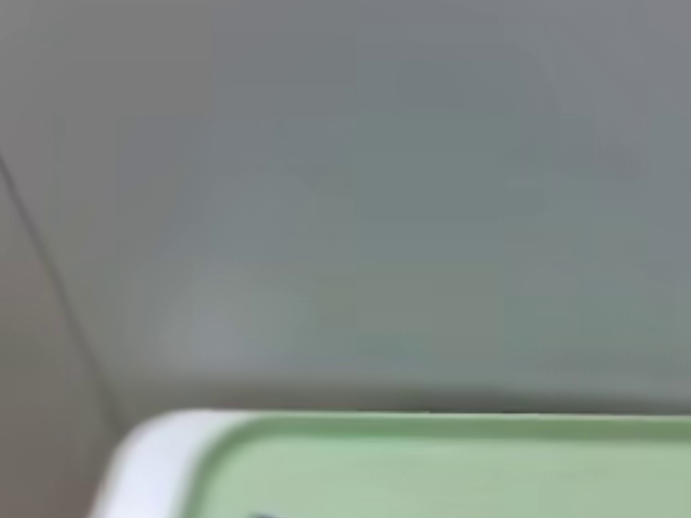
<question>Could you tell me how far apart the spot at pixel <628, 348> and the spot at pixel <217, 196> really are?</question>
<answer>0.175 metres.</answer>
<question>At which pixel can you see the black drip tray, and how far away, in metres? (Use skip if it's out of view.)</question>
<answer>skip</answer>
